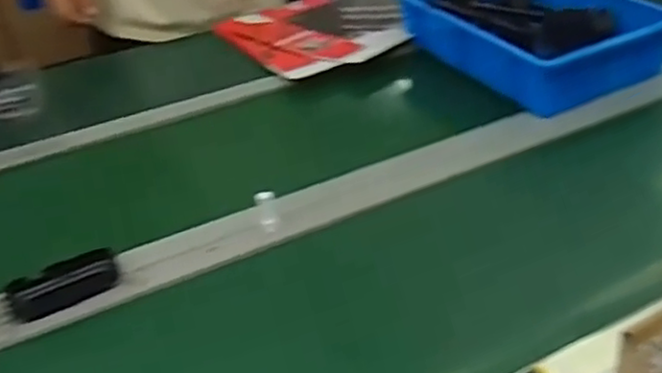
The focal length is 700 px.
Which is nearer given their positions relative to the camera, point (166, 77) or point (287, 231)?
point (287, 231)

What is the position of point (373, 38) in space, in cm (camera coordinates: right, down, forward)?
(7.6, -25.9, 122.6)

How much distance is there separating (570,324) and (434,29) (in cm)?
62.6

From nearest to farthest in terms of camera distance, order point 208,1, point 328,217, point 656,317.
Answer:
1. point 656,317
2. point 328,217
3. point 208,1

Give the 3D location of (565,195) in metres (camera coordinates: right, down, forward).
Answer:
(0.431, 0.016, 1.247)

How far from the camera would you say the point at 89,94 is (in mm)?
1497

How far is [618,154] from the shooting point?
1535mm

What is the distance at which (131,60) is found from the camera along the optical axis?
1490 mm

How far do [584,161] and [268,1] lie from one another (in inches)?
29.59

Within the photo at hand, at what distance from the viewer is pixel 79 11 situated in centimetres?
139.6

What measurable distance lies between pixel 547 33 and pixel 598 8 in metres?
0.134

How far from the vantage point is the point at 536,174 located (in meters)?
1.260

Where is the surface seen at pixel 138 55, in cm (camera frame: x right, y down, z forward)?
(-38.7, -26.8, 148.4)

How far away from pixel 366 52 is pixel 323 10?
0.243 meters

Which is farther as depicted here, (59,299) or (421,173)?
(421,173)

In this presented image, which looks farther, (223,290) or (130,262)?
(223,290)

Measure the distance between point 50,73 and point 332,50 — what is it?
1.948 feet

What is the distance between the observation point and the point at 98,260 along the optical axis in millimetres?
804

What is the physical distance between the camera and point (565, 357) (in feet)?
1.978

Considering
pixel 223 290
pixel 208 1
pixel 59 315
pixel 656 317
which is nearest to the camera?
pixel 656 317

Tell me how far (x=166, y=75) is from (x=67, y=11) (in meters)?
0.213

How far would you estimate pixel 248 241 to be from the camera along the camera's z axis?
0.830 m

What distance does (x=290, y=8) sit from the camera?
1.428 metres
